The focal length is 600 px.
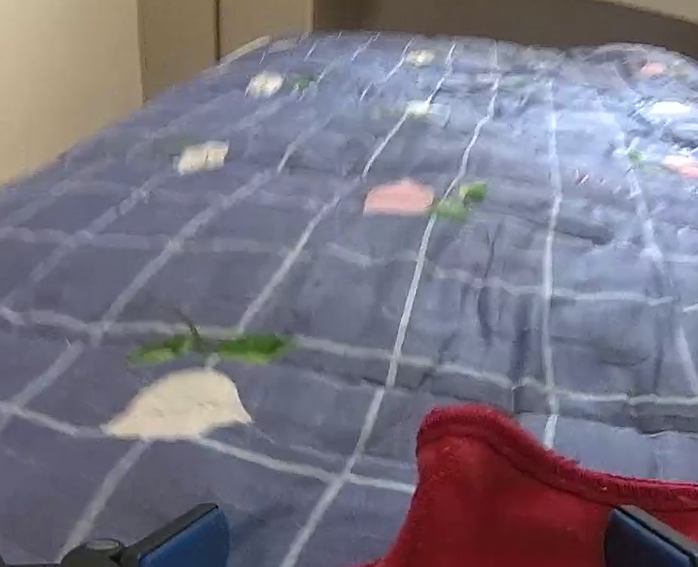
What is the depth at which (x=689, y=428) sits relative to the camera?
20.0 centimetres

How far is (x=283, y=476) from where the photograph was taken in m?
0.18

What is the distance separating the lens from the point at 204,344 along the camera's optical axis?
9.28 inches

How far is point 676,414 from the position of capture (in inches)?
8.11

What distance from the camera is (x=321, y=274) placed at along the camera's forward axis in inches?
11.06

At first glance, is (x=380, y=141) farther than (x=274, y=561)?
Yes

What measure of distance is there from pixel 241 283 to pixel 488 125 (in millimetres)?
340

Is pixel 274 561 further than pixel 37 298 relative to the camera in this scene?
No

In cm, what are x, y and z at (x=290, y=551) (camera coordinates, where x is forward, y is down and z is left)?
(15.4, 7.4, 1.8)

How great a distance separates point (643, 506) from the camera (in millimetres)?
143

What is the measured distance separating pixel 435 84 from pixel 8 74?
1060 millimetres

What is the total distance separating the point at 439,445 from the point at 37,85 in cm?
148.6

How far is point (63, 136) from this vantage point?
140.0 cm

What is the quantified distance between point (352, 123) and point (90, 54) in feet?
4.19

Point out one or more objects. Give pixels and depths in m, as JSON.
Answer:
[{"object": "blue checked quilt", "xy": [411, 262], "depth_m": 0.292}, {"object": "dark red garment", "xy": [515, 565], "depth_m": 0.124}]

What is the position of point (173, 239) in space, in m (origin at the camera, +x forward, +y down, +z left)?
(0.316, -0.026, 0.096)

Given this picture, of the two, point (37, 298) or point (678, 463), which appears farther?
point (37, 298)

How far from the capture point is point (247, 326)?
9.65 inches
